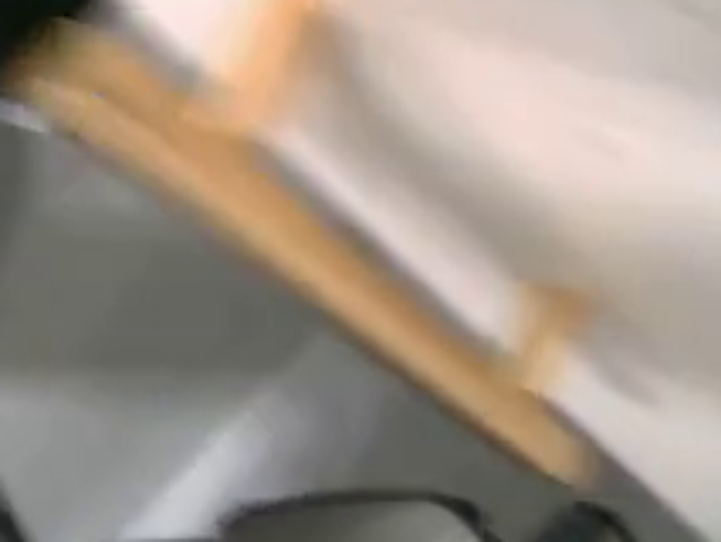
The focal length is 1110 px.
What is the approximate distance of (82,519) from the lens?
1004 mm

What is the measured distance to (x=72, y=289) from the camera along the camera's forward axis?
0.87m

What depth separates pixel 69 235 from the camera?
84.0 cm

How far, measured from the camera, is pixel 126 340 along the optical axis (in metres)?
0.93

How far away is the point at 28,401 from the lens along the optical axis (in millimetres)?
909

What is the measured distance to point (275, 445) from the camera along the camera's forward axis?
108.4 cm
